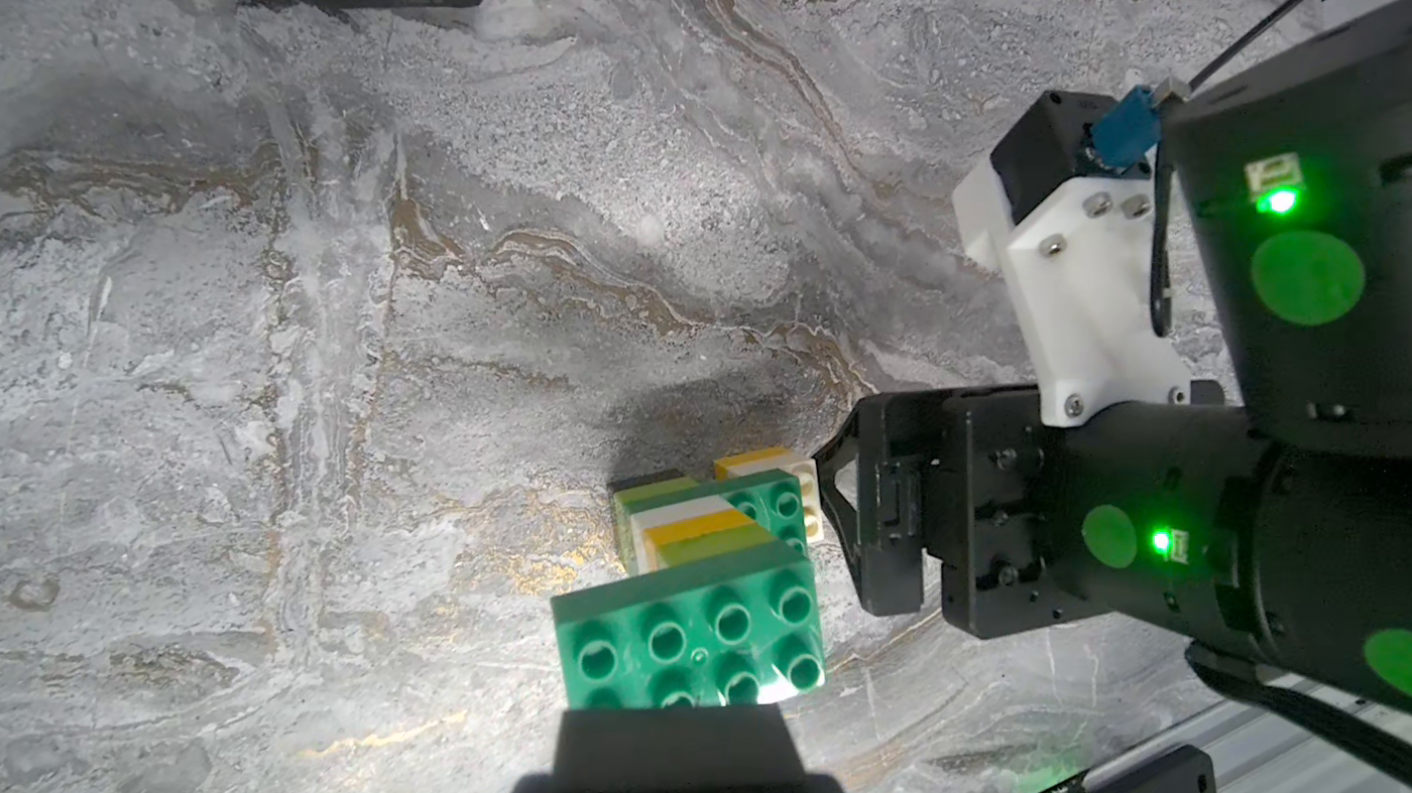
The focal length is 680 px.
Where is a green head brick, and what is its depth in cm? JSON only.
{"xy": [695, 633], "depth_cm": 16.0}
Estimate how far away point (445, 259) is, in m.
0.260
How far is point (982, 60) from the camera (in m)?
0.310
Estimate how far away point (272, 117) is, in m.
0.240
